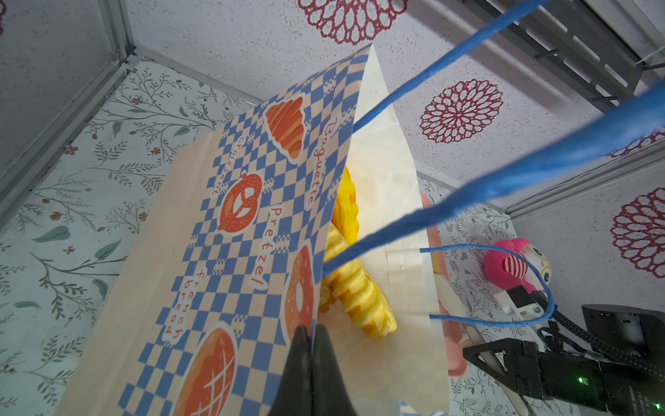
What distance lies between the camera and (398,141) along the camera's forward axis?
24.9 centimetres

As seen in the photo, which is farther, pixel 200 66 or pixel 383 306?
pixel 200 66

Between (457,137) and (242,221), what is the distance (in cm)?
64.9

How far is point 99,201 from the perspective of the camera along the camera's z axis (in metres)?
0.337

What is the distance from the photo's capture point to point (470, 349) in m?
0.412

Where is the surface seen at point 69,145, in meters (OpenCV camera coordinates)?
(-0.370, -0.087, 0.353)

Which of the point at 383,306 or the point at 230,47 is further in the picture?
the point at 230,47

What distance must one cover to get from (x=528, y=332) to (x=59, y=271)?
0.934m

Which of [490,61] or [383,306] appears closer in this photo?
[383,306]

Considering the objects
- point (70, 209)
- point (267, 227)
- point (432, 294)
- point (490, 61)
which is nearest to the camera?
point (267, 227)

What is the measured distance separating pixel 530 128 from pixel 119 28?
3.049 feet

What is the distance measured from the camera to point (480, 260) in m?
0.628

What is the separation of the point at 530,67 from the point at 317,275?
2.072ft

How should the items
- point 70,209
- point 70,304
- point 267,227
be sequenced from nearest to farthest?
point 267,227 → point 70,304 → point 70,209

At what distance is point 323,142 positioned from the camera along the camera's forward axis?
13.6 centimetres

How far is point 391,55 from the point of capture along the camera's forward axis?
0.471 meters

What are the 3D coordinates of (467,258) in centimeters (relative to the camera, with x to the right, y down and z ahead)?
(40.2, 12.9, 60.9)

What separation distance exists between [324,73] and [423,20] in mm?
386

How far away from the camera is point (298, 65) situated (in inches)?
19.81

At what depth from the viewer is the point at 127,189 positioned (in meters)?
0.359

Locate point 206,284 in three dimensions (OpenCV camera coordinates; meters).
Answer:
(-0.075, 0.051, 0.163)

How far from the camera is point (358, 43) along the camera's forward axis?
45.9cm

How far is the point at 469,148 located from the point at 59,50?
2.904 ft
